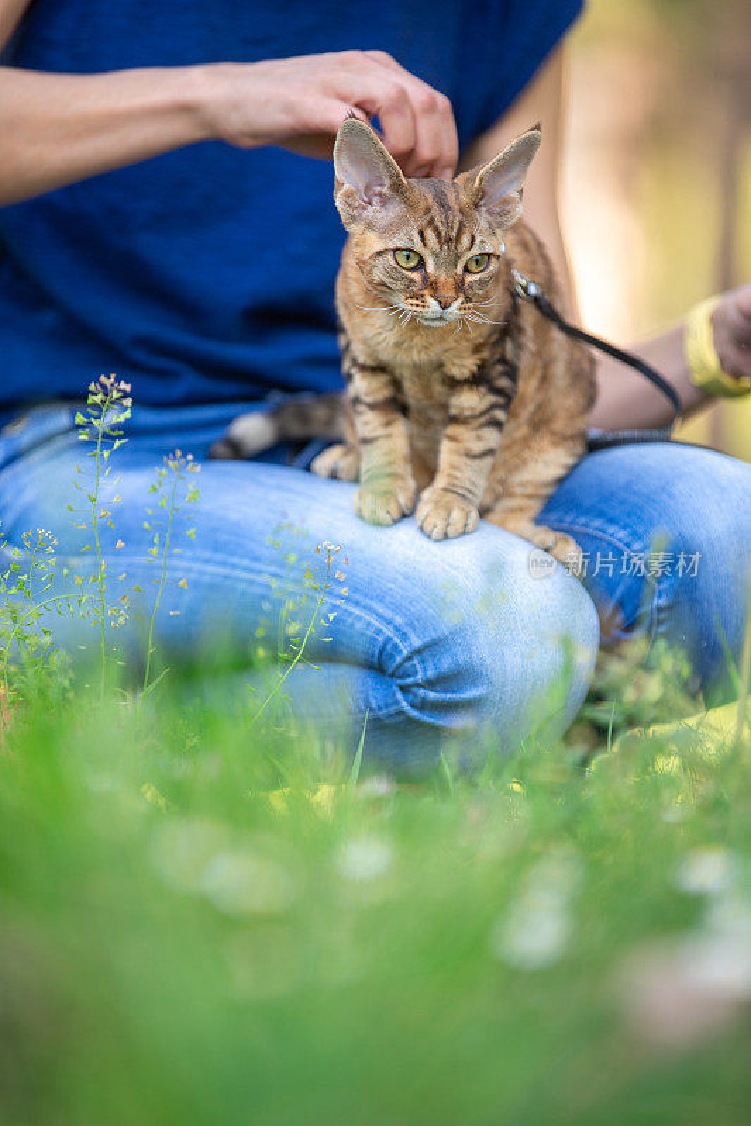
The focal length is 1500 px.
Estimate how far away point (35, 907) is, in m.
0.635
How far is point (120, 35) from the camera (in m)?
1.042
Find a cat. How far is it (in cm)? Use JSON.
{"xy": [441, 355], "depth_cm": 94.5}
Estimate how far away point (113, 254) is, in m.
1.067
